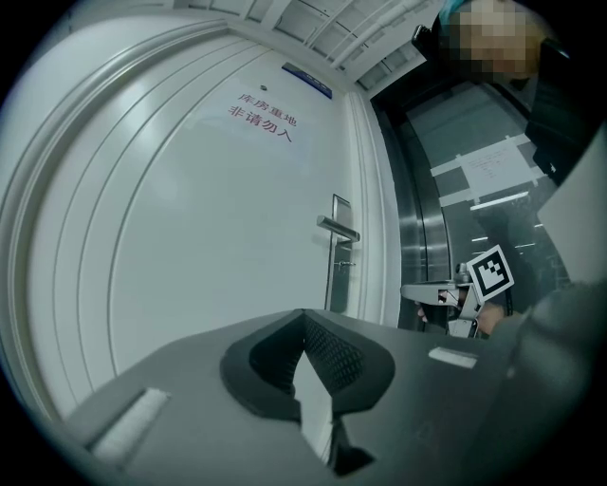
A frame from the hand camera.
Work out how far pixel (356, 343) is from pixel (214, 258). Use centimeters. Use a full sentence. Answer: Measured in 3D, the distance from pixel (356, 343) to pixel (214, 258) is 24.4 centimeters.
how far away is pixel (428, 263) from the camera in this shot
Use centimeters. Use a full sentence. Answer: The distance from the camera to pixel (428, 263) is 48.9 centimeters.
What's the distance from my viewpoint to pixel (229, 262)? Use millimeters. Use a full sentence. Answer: Pixel (229, 262) is at a depth of 235 millimeters.
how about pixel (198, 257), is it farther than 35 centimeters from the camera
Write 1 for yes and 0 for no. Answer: 0
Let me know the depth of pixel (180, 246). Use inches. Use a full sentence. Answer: Pixel (180, 246) sits 7.6 inches from the camera.
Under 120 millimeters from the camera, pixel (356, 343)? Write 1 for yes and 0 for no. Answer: 1
